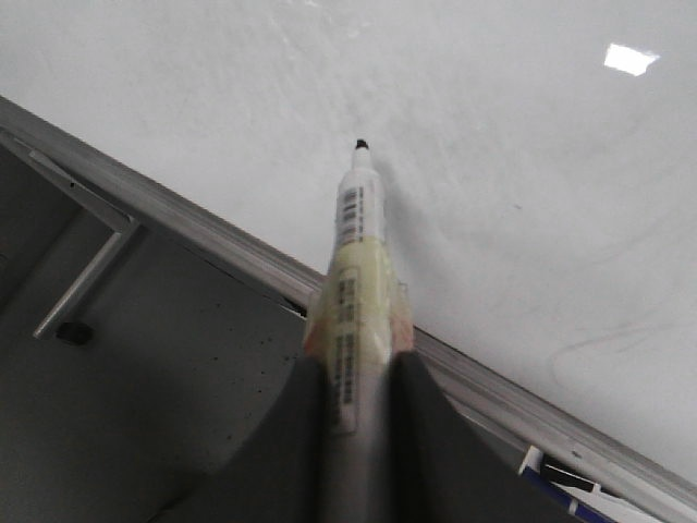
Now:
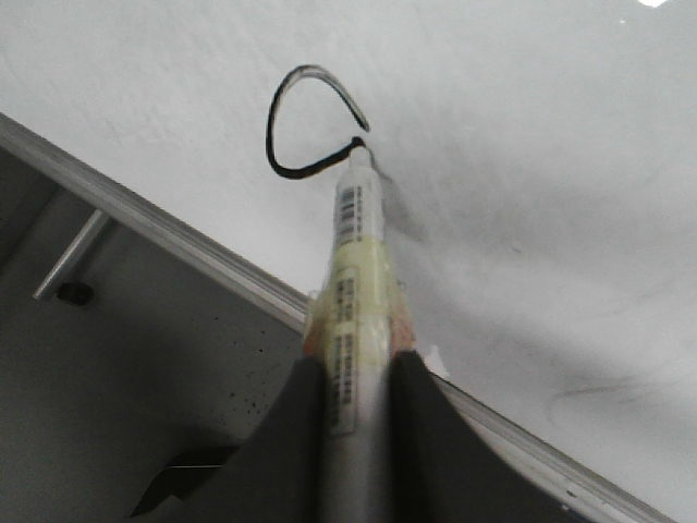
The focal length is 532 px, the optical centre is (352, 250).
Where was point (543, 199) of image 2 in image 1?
[541, 156]
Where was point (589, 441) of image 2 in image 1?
[591, 396]
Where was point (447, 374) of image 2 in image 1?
[451, 340]
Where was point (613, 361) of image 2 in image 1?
[609, 309]
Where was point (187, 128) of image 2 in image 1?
[216, 116]
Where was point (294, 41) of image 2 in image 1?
[318, 28]
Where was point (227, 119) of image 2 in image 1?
[253, 105]
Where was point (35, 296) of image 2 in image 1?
[35, 335]
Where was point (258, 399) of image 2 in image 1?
hidden
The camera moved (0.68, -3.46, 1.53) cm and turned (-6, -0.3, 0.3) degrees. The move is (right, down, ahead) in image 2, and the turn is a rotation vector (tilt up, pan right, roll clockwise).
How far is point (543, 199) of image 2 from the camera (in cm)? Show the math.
In image 1: (541, 156)
Lens distortion: small
With the camera's turn undone = (541, 156) rotated by (6, 0.3, -0.3) degrees = (548, 96)
Disparity in y = 96 - 199 = -103 px
Pixels from centre = 96 - 250 = -154 px
Depth = (focal length * move down - pixels from centre * move ahead) / disparity = (532 * (-3.46) - (-154) * 1.53) / (-103) = (-1840.72 - (-235.62)) / (-103) = -1605.1 / (-103) = 15.6 cm
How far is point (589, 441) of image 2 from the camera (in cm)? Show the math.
In image 1: (591, 396)
Lens distortion: small
With the camera's turn undone = (591, 396) rotated by (6, 0.3, -0.3) degrees = (590, 337)
Disparity in y = 337 - 441 = -104 px
Pixels from centre = 337 - 250 = 87 px
Depth = (focal length * move down - pixels from centre * move ahead) / disparity = (532 * (-3.46) - 87 * 1.53) / (-104) = (-1840.72 - 133.11) / (-104) = -1973.83 / (-104) = 19.0 cm
